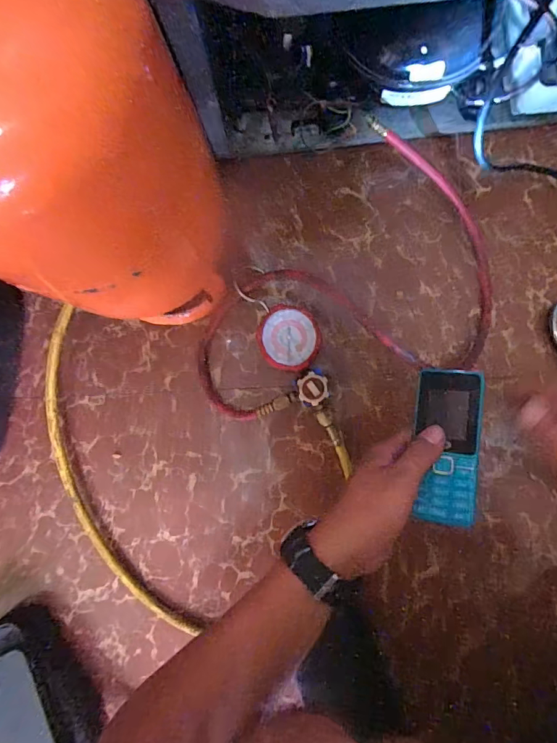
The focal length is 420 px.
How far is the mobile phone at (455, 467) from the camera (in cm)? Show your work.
Edge pixels: (452, 369), (441, 525)
Actual size parallel to the image plane: about 13.0 cm
Size in pixels = sqrt((452 - 441)^2 + (525 - 369)^2) = 156 px
Distance = focal length * actual size / size in pixels = 420 * 13.0 / 156 = 35.0 cm
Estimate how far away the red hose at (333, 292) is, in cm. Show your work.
Edge pixels: (433, 165), (232, 418)
Actual size parallel to the image plane: about 36.7 cm
Size in pixels = sqrt((433 - 232)^2 + (418 - 165)^2) = 323 px
Distance = focal length * actual size / size in pixels = 420 * 36.7 / 323 = 47.7 cm
